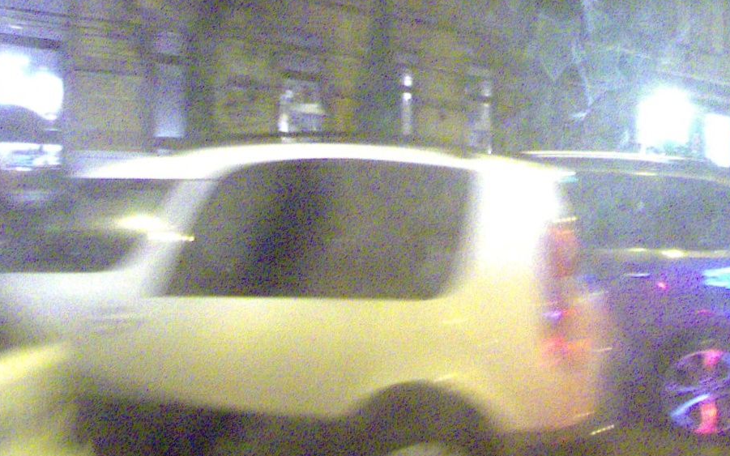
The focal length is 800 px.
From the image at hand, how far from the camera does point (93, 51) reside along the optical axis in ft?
38.0

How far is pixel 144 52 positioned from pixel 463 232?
10.1m

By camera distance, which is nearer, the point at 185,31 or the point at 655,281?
the point at 655,281

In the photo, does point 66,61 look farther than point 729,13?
No

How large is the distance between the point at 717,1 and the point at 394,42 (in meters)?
13.6

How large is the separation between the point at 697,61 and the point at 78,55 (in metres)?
18.0

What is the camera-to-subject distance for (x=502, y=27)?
1451 cm

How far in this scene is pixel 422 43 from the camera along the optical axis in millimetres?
15884

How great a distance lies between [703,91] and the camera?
2303 centimetres

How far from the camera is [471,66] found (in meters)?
17.1

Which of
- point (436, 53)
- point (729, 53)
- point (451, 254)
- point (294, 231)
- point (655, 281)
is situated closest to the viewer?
point (451, 254)

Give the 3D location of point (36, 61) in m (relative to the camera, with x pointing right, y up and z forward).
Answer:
(-5.83, 2.84, 14.03)

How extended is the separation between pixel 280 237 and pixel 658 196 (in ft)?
9.04

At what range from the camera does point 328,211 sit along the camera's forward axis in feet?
11.0

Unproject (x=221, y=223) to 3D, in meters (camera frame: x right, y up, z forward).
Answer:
(-0.62, 0.02, 3.43)

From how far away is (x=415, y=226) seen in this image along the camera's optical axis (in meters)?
3.20

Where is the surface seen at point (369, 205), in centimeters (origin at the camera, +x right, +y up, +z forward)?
(2, 9, 328)

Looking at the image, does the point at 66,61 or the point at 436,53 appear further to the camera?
the point at 436,53

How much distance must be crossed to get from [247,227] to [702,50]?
22.7 m

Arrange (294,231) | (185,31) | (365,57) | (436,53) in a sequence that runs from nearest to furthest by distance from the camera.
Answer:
(294,231)
(185,31)
(365,57)
(436,53)

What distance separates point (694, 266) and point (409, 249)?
2.50 metres

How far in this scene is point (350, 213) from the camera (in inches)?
127

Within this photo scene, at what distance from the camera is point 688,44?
22534mm
